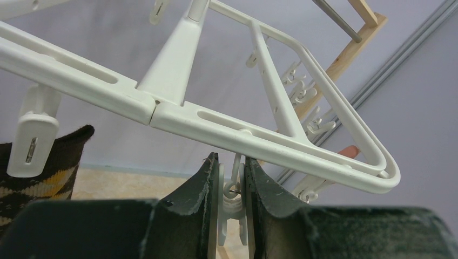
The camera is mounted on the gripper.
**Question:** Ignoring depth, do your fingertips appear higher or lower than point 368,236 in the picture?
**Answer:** higher

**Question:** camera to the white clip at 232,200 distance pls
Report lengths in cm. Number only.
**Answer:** 12.3

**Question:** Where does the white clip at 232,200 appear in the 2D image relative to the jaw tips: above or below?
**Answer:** below

